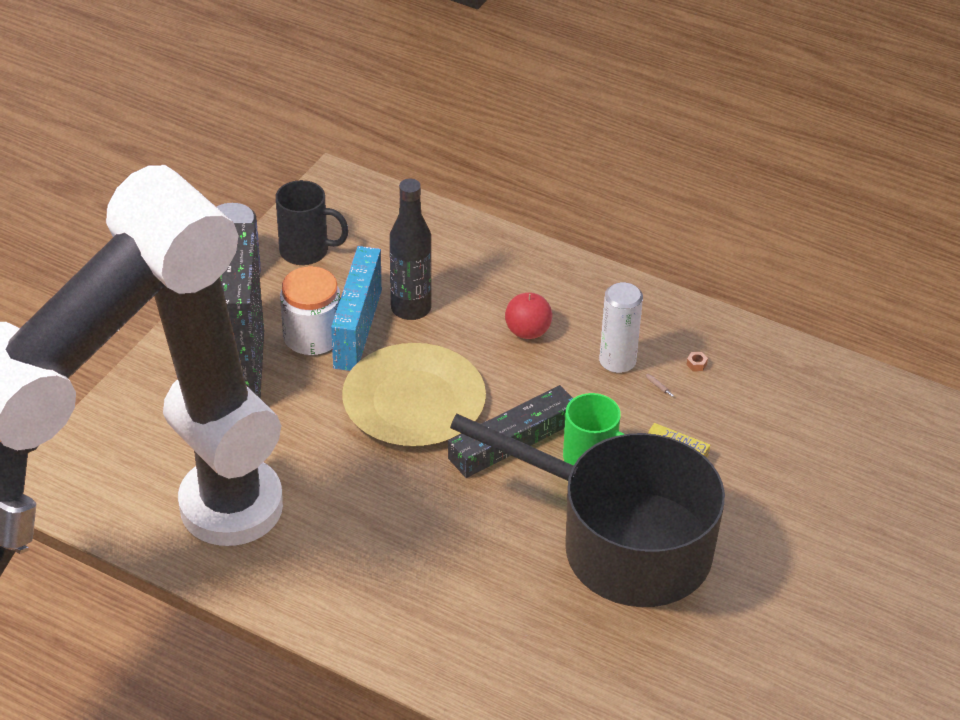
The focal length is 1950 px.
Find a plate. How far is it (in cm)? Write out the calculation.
Pixel: (412, 393)
Edges: (342, 394), (485, 394)
Size in the image = 485 - 342 = 143 px
True size: about 20.0 cm
Depth = focal length * true size / size in the image = 1950 * 20.0 / 143 = 272.7 cm
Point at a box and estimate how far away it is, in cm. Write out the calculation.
Pixel: (356, 308)
Edges: (338, 368), (375, 248)
Size in the image = sqrt((375 - 338)^2 + (368 - 248)^2) = 126 px
True size: about 19.1 cm
Depth = focal length * true size / size in the image = 1950 * 19.1 / 126 = 295.6 cm
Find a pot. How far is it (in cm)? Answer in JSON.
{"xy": [631, 511], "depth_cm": 259.6}
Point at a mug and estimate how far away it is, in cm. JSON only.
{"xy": [305, 223], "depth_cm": 287.8}
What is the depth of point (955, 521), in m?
2.599
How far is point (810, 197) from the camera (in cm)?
403.9
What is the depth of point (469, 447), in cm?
262.5
